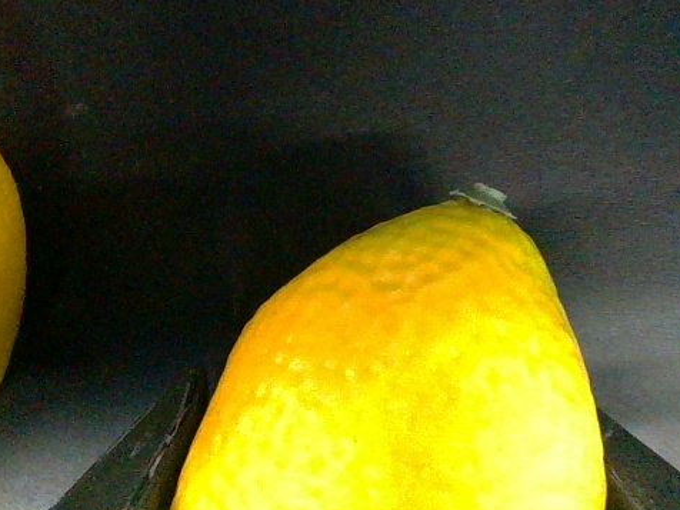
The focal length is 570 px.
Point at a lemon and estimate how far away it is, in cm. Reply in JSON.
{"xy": [399, 437], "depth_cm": 6.1}
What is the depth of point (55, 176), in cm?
12.3
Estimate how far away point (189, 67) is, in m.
0.122
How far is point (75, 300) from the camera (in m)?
0.122
